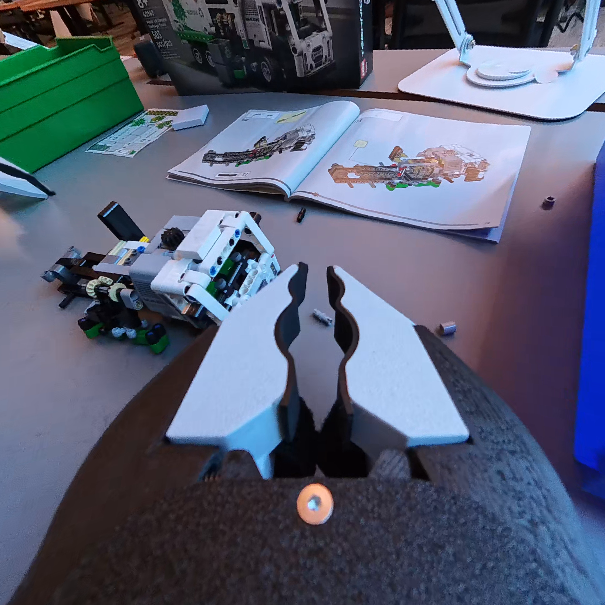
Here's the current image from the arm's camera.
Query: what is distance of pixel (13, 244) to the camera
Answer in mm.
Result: About 367 mm.
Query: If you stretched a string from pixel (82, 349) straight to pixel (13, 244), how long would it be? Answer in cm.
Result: I get 22.6 cm.
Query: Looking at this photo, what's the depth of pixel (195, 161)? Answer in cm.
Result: Depth: 39.0 cm.
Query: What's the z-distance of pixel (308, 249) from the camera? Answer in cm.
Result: I'd say 25.8 cm.
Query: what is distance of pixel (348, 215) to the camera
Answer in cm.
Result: About 27.4 cm.
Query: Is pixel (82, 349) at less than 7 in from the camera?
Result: no
